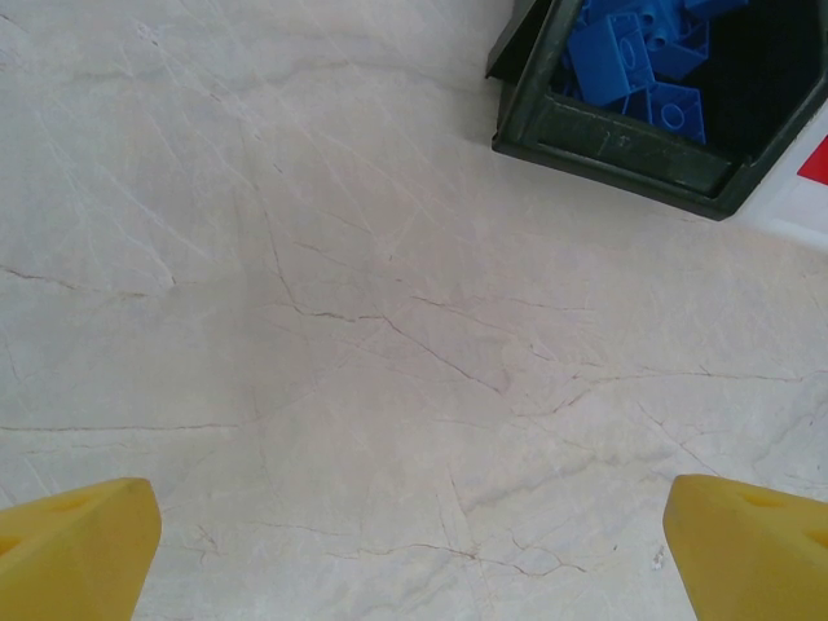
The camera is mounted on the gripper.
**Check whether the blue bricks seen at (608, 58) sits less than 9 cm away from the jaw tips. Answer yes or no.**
no

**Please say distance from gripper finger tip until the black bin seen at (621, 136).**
The fingertips are 7 in from the black bin seen at (621, 136).

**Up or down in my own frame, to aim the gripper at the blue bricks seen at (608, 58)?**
To aim directly at the blue bricks seen at (608, 58), the end effector must shift, in its own frame, up.

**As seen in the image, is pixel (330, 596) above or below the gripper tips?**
In the image, pixel (330, 596) is below the gripper tips.

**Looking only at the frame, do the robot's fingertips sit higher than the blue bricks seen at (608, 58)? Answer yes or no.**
No.

